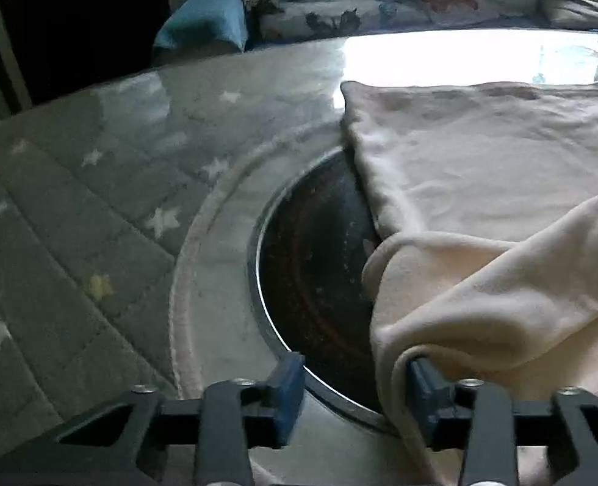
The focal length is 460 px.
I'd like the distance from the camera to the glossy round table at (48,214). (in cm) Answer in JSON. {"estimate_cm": 32.8}
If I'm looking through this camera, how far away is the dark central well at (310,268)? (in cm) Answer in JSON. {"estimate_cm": 24.8}
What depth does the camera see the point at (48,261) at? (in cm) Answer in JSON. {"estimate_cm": 28.6}
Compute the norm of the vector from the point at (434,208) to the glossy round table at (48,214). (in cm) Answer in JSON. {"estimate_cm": 29.2}
